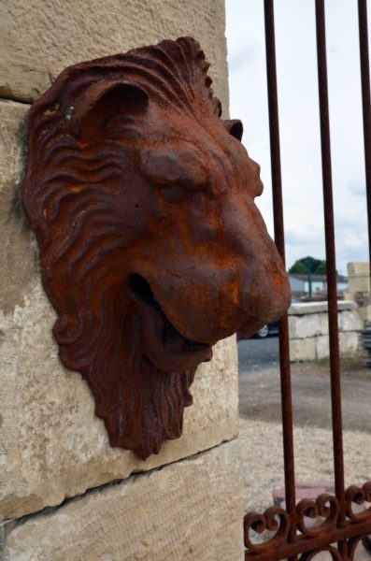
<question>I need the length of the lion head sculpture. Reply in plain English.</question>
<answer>close to 61 centimeters</answer>
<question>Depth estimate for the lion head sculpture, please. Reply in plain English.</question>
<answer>Roughly 142 centimeters.</answer>
